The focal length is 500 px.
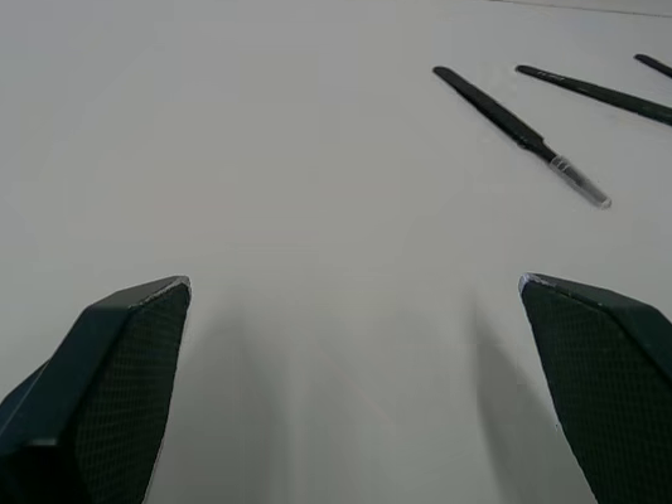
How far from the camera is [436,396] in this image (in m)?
0.115

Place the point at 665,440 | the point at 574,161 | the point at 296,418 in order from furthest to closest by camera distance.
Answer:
the point at 574,161 > the point at 296,418 > the point at 665,440

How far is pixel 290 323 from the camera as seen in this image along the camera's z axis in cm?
12.3

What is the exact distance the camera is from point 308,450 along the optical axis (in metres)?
0.102

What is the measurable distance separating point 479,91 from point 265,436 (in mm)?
180

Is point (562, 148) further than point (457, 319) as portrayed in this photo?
Yes

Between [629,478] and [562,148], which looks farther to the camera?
[562,148]

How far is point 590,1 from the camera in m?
0.362

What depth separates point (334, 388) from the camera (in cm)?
11.2

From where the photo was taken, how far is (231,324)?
119 mm

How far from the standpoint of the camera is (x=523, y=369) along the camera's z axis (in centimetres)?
12.3

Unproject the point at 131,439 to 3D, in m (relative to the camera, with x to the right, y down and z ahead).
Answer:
(-0.029, 0.027, 0.070)

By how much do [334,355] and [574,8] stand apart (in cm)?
34.5

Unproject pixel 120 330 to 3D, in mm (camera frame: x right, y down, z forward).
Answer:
(-30, 11, 67)

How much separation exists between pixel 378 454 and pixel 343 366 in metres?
0.021

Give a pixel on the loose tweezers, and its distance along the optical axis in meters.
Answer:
[517,129], 0.199 meters

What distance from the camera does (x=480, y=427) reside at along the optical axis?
11.0cm

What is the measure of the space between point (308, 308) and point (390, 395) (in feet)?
0.097
